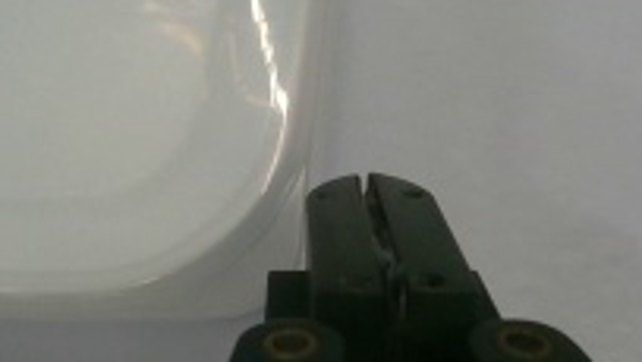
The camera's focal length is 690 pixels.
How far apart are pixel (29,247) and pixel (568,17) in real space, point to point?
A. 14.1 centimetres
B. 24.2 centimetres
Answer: A
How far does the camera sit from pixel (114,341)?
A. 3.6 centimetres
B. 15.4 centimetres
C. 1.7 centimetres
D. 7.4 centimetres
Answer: B
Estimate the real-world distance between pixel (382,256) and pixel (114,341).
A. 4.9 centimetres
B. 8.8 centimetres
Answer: B
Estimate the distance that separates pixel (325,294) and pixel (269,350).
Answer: 1.1 centimetres
